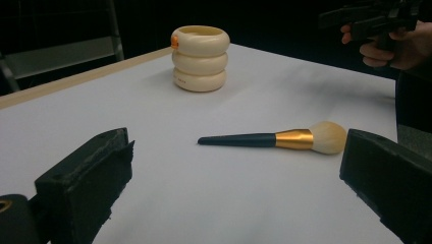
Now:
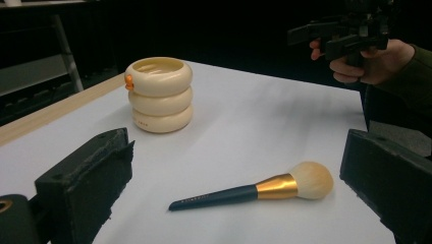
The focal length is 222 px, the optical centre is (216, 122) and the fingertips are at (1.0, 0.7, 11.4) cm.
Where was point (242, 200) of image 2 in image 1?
[261, 145]
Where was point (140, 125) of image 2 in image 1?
[178, 82]
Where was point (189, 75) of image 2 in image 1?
[226, 41]
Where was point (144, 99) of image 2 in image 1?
[185, 58]
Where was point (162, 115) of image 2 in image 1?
[199, 74]
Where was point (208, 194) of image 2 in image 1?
[232, 135]
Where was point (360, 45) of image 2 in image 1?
[387, 26]
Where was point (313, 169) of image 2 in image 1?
[330, 126]
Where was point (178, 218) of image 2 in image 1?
[204, 151]
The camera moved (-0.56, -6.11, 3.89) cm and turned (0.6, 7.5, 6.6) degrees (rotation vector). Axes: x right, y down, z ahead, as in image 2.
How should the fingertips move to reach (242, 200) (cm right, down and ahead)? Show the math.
In image 1: (261, 145)
Lens distortion: small
Corrected for the turn = (261, 145) rotated by (-0.6, -7.5, -6.6) degrees = (234, 143)
Shift in y = 143 - 200 = -57 px
Pixels from centre = 143 - 122 = 21 px
Depth = (focal length × move down - pixels from centre × move ahead) / shift = (222 × (-6.11) - 21 × 3.89) / (-57) = (-1356.42 - 81.69) / (-57) = -1438.11 / (-57) = 25.2 cm
Right of the camera = (x - centre x) × depth / focal length = (242 - 216) × 25.2 / 222 = 3.0 cm
Down from the camera = (y - centre y) × depth / focal length = (200 - 122) × 25.2 / 222 = 8.9 cm
From the fingertips = (right, down, depth) - fingertips = (3.0, 8.9, 25.2) - (1.0, 0.7, 11.4) = (2.0, 8.2, 13.8) cm
Between the fingers? no
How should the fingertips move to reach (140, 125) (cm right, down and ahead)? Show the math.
In image 1: (178, 82)
Lens distortion: small
Corrected for the turn = (178, 82) rotated by (-0.6, -7.5, -6.6) degrees = (143, 90)
Shift in y = 90 - 125 = -35 px
Pixels from centre = 90 - 122 = -32 px
Depth = (focal length × move down - pixels from centre × move ahead) / shift = (222 × (-6.11) - (-32) × 3.89) / (-35) = (-1356.42 - (-124.48)) / (-35) = -1231.94 / (-35) = 35.2 cm
Right of the camera = (x - centre x) × depth / focal length = (140 - 216) × 35.2 / 222 = -12.1 cm
Down from the camera = (y - centre y) × depth / focal length = (125 - 122) × 35.2 / 222 = 0.5 cm
From the fingertips = (right, down, depth) - fingertips = (-12.1, 0.5, 35.2) - (1.0, 0.7, 11.4) = (-13.1, -0.2, 23.8) cm
Between the fingers? no
